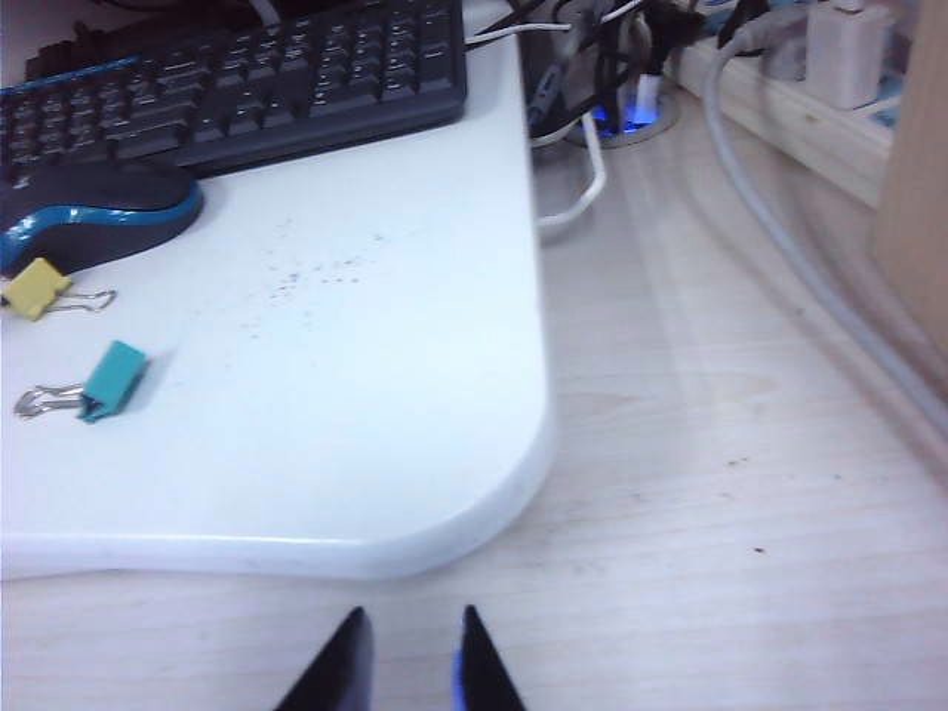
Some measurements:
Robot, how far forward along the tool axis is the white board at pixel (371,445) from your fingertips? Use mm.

Estimated 93 mm.

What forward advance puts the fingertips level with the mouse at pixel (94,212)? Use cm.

21.8 cm.

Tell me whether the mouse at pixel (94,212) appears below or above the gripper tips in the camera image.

The mouse at pixel (94,212) appears above the gripper tips in the camera image.

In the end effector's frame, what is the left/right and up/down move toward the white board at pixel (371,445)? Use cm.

It's 2.6 cm left and 4.6 cm down in the gripper's frame.

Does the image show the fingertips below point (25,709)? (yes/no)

No.

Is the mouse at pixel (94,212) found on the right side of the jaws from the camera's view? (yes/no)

no

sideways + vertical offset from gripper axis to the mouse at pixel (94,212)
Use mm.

The in-plane displacement from the gripper axis to the mouse at pixel (94,212) amounts to 165 mm left and 20 mm down.

